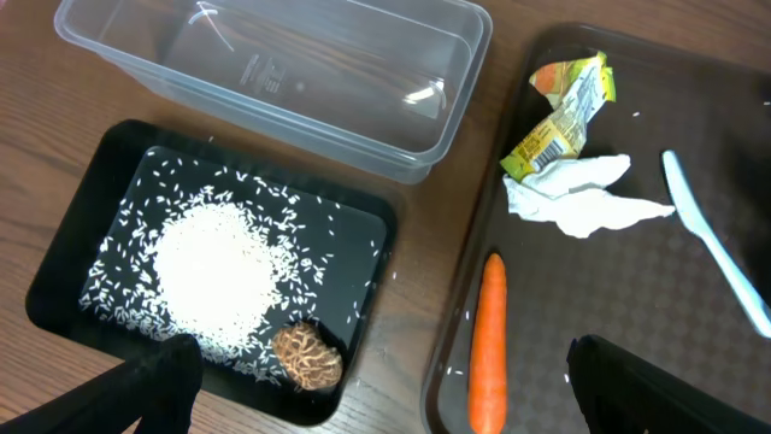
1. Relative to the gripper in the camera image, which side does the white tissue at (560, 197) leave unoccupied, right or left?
Left.
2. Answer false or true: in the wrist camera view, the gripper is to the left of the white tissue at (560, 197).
True.
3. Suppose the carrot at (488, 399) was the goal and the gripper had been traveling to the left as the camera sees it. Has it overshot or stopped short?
Overshot.
